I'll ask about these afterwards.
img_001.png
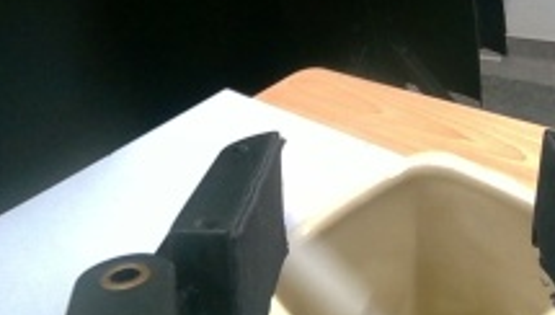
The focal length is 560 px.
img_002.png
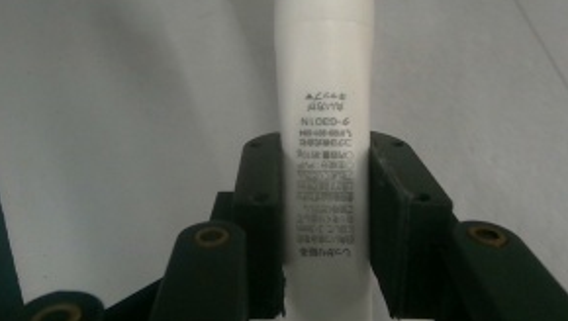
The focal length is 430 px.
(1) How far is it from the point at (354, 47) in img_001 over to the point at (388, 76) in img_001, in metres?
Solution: 0.139 m
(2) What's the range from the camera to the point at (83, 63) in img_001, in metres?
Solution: 1.056 m
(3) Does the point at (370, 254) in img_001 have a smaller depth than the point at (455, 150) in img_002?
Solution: No
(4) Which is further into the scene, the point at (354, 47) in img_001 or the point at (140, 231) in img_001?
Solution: The point at (354, 47) in img_001
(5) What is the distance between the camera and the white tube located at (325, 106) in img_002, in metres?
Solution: 0.078 m
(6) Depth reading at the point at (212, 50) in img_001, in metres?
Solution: 1.221 m
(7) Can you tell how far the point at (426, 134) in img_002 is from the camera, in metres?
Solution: 0.140 m
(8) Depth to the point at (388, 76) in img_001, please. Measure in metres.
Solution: 1.372 m
